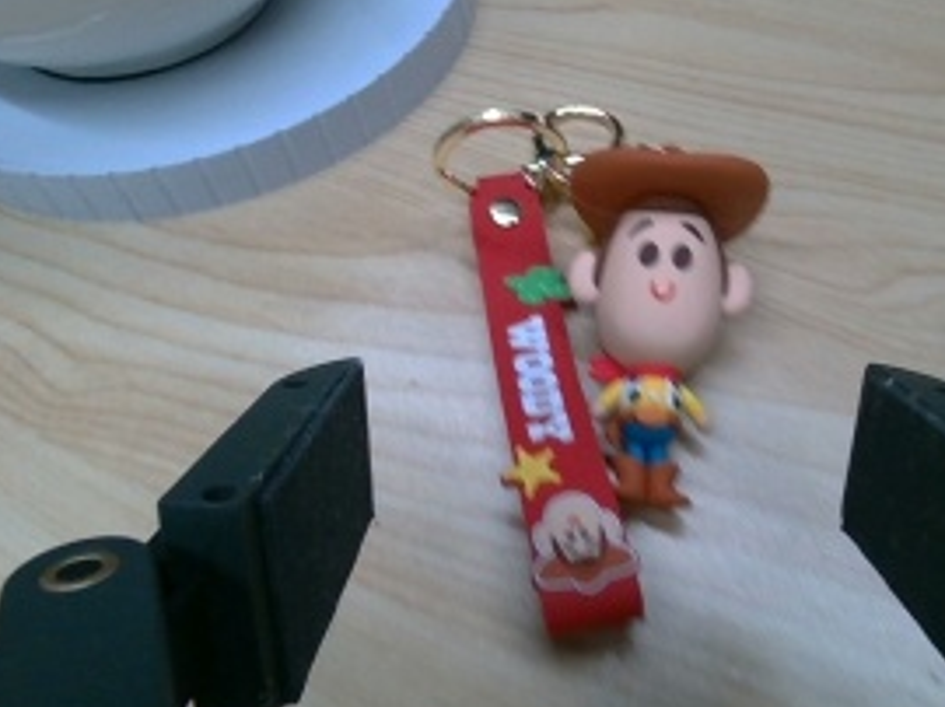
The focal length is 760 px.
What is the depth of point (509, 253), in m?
0.17
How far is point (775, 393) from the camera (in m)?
0.15
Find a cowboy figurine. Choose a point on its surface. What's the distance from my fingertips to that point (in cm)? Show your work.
Where the fingertips would meet: pixel (608, 432), depth: about 11.2 cm
Cowboy figurine: pixel (670, 204), depth: about 15.0 cm
Ahead = object depth - fingertip depth = 15.0 - 11.2 = 3.8 cm
Right of the fingertips: about 1.5 cm
Down from the fingertips: about -4.3 cm
Straight-line distance = sqrt(ahead^2 + right^2 + down^2) = sqrt(3.8^2 + 1.5^2 + (-4.3)^2) = 5.9 cm
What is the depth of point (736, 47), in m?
0.21
